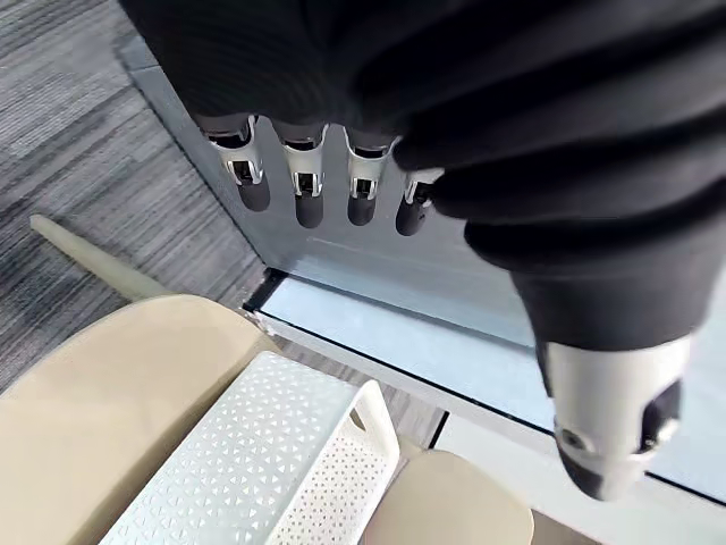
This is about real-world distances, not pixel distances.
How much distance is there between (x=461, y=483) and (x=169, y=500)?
368 millimetres

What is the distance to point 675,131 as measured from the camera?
46mm

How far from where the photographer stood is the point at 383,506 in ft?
1.60

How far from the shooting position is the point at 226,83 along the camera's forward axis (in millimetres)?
79

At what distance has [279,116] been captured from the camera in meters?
0.09

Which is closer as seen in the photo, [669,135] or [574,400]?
[669,135]

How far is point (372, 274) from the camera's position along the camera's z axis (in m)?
0.82

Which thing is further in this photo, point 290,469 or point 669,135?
point 290,469

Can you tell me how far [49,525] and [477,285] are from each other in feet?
2.02

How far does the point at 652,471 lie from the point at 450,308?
403mm

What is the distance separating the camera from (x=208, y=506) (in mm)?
276

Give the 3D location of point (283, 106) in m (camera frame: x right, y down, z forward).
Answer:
(-0.022, -0.043, 0.084)

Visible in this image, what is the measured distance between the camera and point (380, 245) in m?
0.70

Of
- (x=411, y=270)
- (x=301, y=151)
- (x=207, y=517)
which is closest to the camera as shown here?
(x=301, y=151)

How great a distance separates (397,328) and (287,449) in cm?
48.2

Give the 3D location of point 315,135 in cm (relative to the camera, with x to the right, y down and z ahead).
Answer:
(-2.1, -5.5, 13.0)

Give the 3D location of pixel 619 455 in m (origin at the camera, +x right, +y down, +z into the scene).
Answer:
(0.060, 0.042, 0.083)

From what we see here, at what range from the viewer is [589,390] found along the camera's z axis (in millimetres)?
76

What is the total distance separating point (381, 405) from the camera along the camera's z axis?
1.138 feet

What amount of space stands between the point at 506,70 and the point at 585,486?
0.12 m

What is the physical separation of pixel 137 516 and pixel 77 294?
1.586ft

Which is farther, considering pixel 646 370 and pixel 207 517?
pixel 207 517

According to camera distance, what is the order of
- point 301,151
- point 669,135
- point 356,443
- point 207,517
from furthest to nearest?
point 356,443 → point 207,517 → point 301,151 → point 669,135
